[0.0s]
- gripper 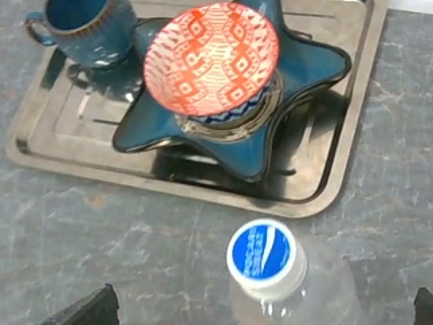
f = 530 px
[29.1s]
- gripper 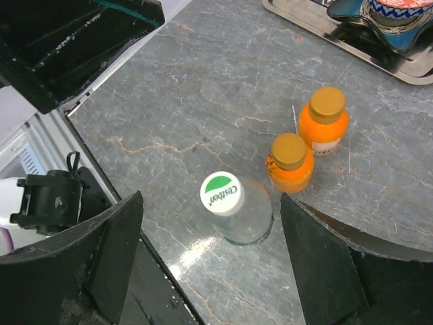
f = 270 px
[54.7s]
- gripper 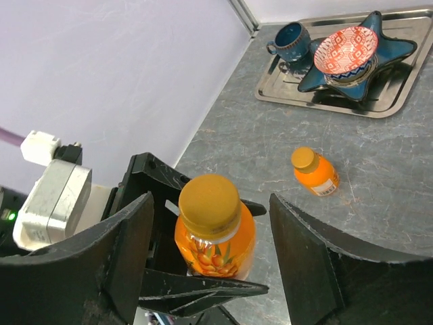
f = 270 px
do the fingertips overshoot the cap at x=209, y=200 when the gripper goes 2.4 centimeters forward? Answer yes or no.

Yes.

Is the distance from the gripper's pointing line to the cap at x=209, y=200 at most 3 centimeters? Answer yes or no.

Yes.

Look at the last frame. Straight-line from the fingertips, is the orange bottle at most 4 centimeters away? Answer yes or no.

Yes.

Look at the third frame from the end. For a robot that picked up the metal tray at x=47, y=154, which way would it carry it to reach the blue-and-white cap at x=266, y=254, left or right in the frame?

Right.

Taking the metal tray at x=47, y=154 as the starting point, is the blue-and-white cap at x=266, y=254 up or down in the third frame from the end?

Down.

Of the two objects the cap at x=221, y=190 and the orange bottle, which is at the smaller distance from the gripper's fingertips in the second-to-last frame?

The cap.

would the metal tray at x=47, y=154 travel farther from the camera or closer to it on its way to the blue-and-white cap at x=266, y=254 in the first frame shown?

Closer.

